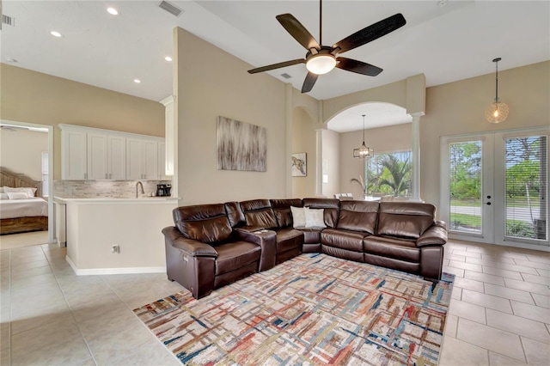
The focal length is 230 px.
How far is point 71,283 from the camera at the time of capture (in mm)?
2975

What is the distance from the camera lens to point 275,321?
2.18 metres

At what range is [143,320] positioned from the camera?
2203 millimetres

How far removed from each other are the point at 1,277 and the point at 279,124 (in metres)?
5.19

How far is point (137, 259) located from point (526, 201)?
7086 mm

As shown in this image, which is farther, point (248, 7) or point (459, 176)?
point (459, 176)

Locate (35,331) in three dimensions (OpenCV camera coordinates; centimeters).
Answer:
(-214, 133, 205)

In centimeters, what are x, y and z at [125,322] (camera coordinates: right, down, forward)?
(-141, 132, 218)

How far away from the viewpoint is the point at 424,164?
566 cm

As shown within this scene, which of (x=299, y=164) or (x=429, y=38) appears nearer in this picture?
(x=429, y=38)

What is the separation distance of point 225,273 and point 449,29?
4.73m

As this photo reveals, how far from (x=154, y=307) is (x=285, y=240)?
1.99m

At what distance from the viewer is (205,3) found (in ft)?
9.86

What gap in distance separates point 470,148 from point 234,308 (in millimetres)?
5872

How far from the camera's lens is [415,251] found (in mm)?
3205

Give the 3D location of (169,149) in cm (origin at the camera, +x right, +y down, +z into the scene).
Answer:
(-166, -54, 363)

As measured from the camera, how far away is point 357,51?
405cm

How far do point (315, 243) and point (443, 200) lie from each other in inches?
137

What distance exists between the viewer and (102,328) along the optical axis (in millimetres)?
2092

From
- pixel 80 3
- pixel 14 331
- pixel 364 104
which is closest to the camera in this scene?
pixel 14 331

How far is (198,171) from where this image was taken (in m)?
3.73

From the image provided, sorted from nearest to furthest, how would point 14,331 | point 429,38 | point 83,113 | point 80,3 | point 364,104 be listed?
point 14,331
point 80,3
point 429,38
point 83,113
point 364,104

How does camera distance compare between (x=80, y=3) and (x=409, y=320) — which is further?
(x=80, y=3)
